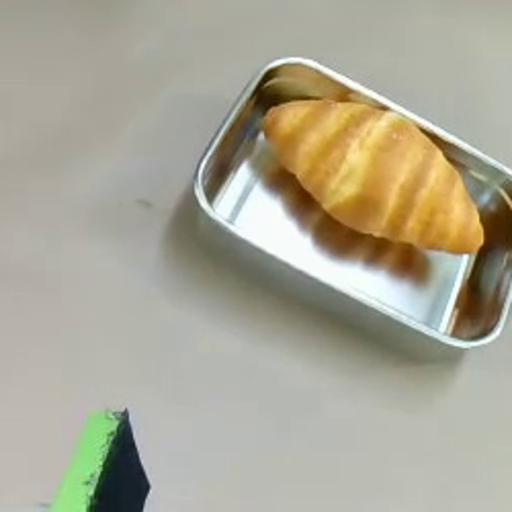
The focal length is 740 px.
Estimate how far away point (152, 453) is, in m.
0.355
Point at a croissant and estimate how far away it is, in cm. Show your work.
Location: (375, 173)
Edge pixels: (272, 146), (467, 194)
Size in the image = sqrt((467 - 272)^2 + (194 - 146)^2) = 201 px
Physical size: about 11.8 cm
Distance from the camera = focal length * physical size / size in the image = 740 * 11.8 / 201 = 43.4 cm
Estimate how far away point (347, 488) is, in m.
0.376
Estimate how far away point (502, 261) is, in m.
0.442
